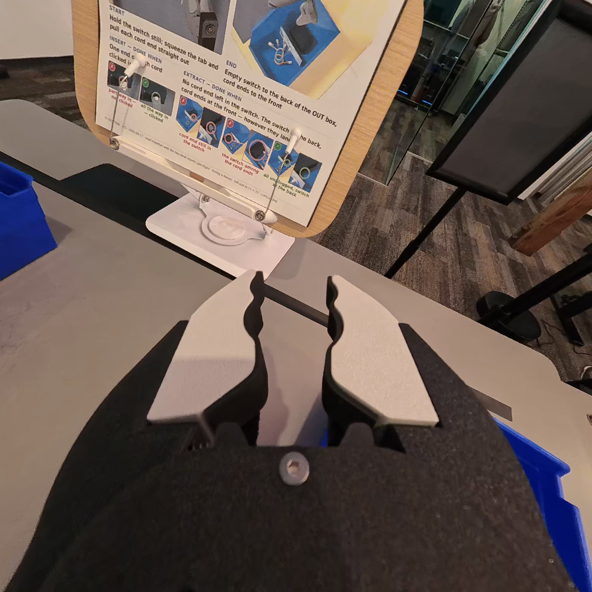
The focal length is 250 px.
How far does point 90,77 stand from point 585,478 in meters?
0.821

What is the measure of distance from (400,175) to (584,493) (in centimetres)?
298.7

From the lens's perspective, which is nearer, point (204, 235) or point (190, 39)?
point (190, 39)

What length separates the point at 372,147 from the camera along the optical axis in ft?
10.104

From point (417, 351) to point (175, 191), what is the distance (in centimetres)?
53.4

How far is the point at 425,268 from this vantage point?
1802 mm

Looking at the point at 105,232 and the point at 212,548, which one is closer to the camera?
the point at 212,548

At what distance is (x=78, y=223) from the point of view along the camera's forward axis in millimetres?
379

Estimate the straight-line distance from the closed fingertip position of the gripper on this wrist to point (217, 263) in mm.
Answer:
290

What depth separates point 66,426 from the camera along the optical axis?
9.36 inches

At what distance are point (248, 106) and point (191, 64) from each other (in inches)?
2.74

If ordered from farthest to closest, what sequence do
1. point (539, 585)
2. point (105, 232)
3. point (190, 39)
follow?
1. point (105, 232)
2. point (190, 39)
3. point (539, 585)

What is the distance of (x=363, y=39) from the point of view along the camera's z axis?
21.2 cm

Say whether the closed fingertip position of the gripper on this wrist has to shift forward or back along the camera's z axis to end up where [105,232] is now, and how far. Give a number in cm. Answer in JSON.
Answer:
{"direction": "forward", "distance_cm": 23.9}

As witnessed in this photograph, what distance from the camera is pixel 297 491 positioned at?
0.149ft

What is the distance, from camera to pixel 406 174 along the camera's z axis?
9.221ft

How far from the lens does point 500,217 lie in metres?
2.736

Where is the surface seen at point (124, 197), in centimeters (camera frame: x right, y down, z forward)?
(-30.2, -17.3, 43.7)

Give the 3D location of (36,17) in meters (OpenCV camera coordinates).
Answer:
(-2.095, -2.250, 2.008)

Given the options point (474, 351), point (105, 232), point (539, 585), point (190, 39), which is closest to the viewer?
point (539, 585)

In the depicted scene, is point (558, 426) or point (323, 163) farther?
point (558, 426)

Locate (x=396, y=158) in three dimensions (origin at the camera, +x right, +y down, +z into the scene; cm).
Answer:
(123.5, -169.7, 305.5)

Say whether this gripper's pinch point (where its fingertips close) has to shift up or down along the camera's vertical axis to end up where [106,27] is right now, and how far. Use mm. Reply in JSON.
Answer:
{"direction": "up", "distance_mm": 267}

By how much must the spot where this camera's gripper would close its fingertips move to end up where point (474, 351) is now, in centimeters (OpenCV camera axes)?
(31.7, 10.9, 29.8)

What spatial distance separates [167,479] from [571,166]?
4.953m

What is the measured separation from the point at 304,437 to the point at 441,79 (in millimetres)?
5933

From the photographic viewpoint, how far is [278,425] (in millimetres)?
288
